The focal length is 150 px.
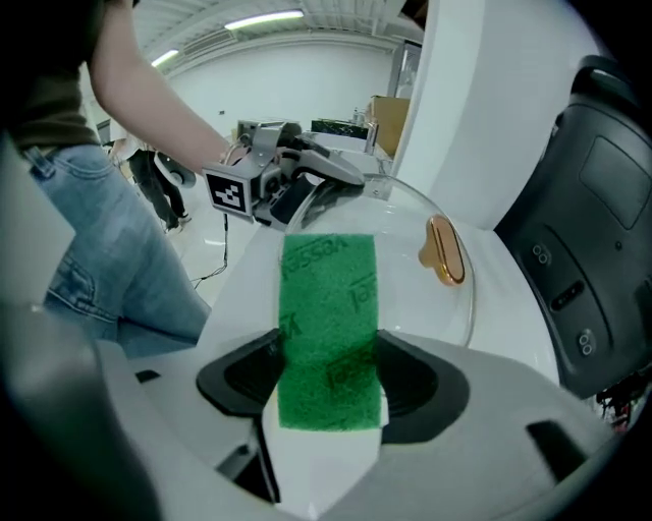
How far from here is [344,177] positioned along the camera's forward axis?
0.572ft

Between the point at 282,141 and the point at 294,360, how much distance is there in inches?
8.68

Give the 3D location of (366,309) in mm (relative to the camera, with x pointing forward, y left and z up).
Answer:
(85, -23, -31)

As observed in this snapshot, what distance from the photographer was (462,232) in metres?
0.25

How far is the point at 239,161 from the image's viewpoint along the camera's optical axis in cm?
12.7

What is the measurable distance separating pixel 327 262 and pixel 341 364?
0.203 feet

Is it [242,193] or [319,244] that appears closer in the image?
[319,244]

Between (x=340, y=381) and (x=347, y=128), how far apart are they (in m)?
1.47

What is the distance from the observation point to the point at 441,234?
125 mm

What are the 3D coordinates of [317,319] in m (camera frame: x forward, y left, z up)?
(0.084, 0.005, -0.036)

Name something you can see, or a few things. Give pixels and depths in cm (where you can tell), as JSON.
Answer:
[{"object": "sponge", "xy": [328, 315], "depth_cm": 8.5}, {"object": "lid", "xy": [409, 218]}, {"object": "handle", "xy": [444, 249], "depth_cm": 11.9}]

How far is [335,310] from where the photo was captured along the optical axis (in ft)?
0.28

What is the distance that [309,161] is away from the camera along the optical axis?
0.17m

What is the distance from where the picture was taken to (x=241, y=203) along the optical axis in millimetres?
145

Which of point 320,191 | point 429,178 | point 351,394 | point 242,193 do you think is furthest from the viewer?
point 429,178

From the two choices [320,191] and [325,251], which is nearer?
[325,251]

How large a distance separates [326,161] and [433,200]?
0.24 meters

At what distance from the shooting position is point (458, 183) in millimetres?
228
